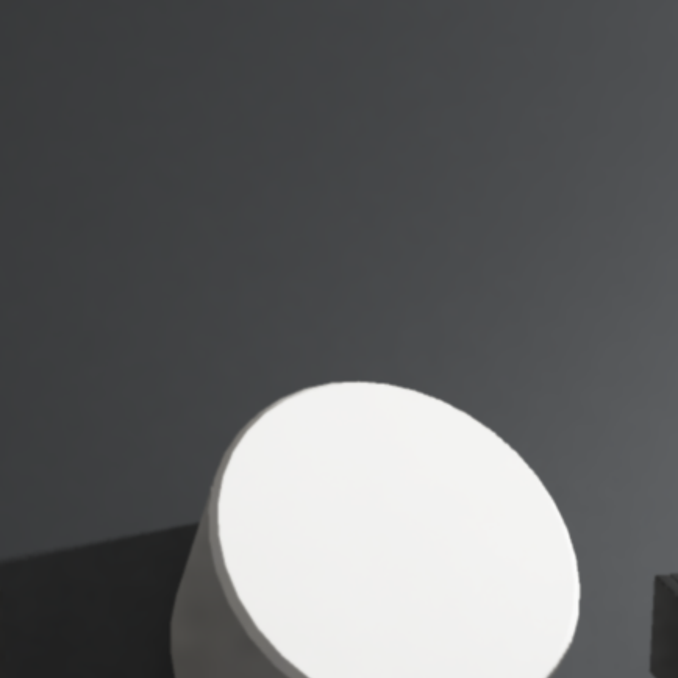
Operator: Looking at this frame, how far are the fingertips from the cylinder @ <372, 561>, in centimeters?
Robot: 1.3 centimeters
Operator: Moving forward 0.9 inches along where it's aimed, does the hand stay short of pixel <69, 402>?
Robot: yep
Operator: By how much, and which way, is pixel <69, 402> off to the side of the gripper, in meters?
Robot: left by 0.047 meters
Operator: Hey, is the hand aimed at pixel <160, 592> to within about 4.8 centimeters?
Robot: yep
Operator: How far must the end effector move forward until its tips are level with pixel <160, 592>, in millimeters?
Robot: 26 millimeters
